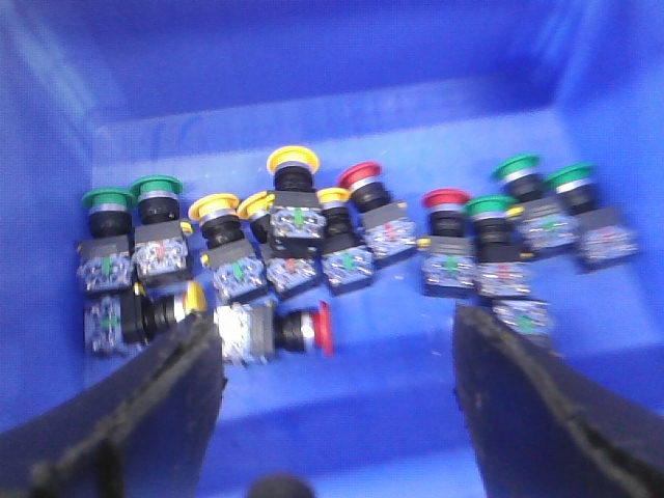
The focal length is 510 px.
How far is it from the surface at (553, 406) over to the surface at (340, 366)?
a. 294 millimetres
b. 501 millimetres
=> a
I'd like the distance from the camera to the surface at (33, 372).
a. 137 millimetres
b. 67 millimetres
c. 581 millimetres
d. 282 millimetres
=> d
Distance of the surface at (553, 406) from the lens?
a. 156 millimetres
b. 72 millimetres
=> b
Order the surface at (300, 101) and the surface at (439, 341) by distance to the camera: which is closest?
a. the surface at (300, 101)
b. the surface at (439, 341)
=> b
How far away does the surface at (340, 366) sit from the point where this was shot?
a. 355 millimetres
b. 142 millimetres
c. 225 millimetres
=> a
